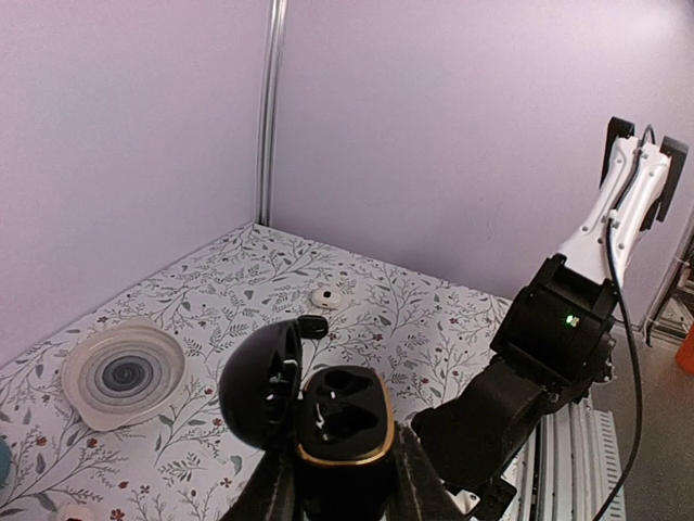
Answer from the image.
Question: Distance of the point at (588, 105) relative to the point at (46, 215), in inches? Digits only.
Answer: 38.1

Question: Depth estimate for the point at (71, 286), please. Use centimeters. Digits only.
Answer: 49.8

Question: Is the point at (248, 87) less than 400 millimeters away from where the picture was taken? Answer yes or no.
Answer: no

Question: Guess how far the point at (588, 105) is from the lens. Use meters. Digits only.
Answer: 0.580

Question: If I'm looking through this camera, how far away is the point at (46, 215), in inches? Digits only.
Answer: 16.8

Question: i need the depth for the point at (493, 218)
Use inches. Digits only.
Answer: 29.6

